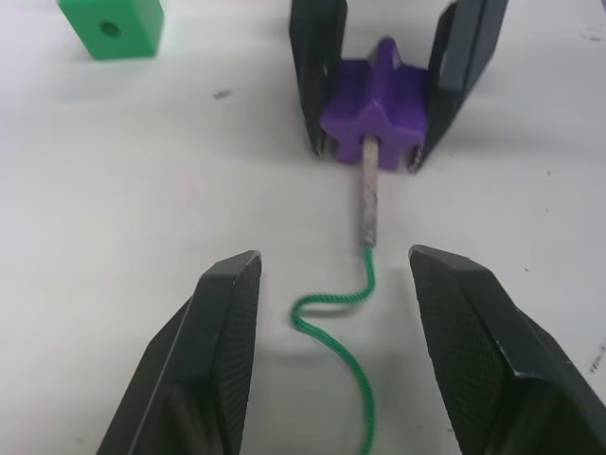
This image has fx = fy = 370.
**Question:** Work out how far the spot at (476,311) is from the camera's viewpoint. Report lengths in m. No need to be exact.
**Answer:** 0.06 metres

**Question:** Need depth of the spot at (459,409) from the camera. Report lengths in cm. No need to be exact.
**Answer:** 7 centimetres

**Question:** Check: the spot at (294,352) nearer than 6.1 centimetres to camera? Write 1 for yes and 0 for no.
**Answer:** 0

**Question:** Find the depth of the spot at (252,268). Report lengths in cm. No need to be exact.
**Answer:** 9 centimetres

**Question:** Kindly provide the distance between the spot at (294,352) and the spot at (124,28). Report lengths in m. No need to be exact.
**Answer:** 0.14 metres

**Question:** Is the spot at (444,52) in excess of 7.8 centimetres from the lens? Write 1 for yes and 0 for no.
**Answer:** 1

